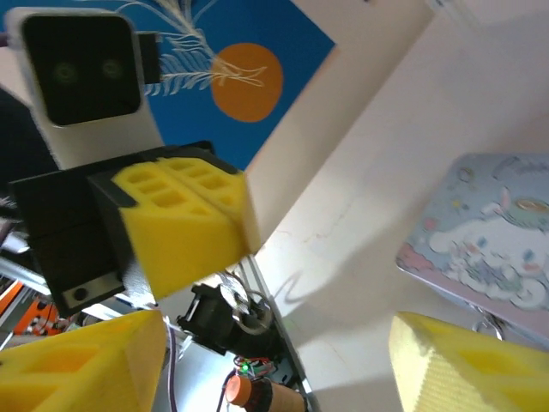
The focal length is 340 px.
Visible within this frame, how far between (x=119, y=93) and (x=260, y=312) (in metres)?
0.474

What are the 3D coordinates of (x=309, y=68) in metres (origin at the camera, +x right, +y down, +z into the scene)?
(0.084, -0.305, 0.748)

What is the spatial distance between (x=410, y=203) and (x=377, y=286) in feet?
0.404

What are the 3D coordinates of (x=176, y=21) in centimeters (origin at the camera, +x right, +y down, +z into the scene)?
(-19.0, -36.6, 66.5)

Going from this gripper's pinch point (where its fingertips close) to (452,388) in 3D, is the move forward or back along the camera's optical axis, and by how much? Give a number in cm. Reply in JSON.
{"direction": "back", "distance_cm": 3.5}

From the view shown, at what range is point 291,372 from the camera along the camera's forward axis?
448 millimetres

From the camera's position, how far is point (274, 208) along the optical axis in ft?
2.700

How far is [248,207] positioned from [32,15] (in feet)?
0.345

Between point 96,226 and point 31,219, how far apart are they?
0.025m

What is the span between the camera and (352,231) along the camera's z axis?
53.3cm

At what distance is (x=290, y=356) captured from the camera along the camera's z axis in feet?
1.564

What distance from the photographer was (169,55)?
0.679 metres

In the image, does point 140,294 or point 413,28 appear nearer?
point 140,294

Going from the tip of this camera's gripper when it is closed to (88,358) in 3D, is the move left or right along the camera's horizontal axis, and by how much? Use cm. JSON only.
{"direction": "left", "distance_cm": 4.1}

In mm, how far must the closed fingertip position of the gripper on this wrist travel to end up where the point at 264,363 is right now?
456

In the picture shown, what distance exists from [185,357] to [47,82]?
770mm

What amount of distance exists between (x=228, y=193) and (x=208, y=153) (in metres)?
0.041

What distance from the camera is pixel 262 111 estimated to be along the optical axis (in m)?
0.750

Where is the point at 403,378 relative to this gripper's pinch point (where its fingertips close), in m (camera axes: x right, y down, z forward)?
(0.030, 0.007, -0.015)

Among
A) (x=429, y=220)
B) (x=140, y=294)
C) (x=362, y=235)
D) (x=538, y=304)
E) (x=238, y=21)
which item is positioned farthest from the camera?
(x=238, y=21)

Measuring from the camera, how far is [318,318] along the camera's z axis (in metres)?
0.478

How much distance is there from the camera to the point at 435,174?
45.1 cm

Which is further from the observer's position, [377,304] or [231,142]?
[231,142]

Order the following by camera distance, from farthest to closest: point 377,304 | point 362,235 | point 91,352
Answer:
1. point 362,235
2. point 377,304
3. point 91,352

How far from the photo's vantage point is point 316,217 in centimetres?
65.2

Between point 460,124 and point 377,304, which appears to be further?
point 460,124

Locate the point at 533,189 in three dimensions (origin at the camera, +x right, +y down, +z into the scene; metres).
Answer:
(0.193, -0.011, 0.244)
